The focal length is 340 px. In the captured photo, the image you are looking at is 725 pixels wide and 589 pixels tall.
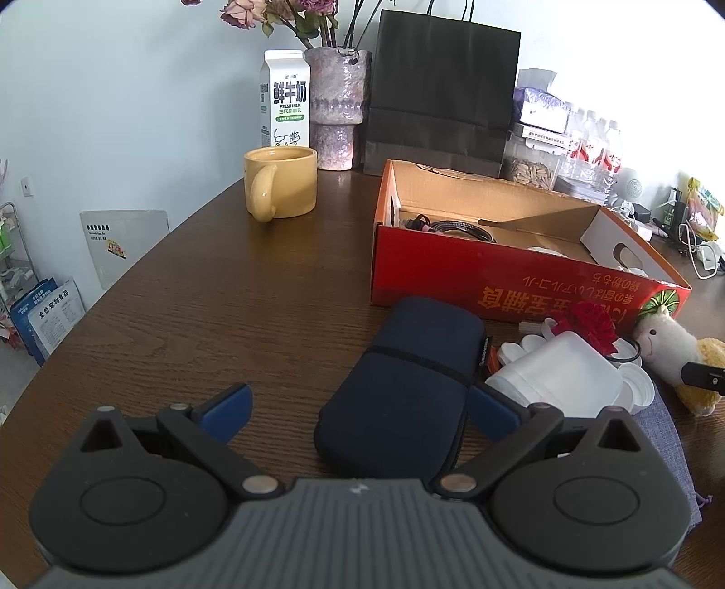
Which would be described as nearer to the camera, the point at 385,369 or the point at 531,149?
the point at 385,369

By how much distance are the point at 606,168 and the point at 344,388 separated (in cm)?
76.1

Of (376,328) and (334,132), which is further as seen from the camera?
(334,132)

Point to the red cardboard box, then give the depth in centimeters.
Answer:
(498, 281), 24.3 centimeters

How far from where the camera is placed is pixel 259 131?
673 millimetres

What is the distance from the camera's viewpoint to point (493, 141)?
20.85 inches

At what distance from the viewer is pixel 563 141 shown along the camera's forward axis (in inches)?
18.49

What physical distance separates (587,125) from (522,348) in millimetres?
638

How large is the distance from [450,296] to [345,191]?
321 mm

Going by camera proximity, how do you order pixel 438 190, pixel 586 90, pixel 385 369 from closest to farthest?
pixel 385 369
pixel 438 190
pixel 586 90

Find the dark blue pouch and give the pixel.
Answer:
(408, 385)

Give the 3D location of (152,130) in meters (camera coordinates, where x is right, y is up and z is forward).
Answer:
(-0.540, 0.449, 0.678)

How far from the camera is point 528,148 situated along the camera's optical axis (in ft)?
1.70

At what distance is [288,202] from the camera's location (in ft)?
1.31

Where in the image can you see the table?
(226, 295)

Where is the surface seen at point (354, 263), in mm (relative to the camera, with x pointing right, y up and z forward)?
(-6, 39, 332)

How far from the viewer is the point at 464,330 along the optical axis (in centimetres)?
21.3

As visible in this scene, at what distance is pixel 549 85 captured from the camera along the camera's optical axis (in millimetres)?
437

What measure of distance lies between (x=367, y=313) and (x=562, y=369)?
0.504 feet

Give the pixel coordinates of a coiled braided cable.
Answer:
(458,224)

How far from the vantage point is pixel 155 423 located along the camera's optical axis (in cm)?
8.2

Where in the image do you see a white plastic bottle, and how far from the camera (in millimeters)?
(557, 380), 163 millimeters
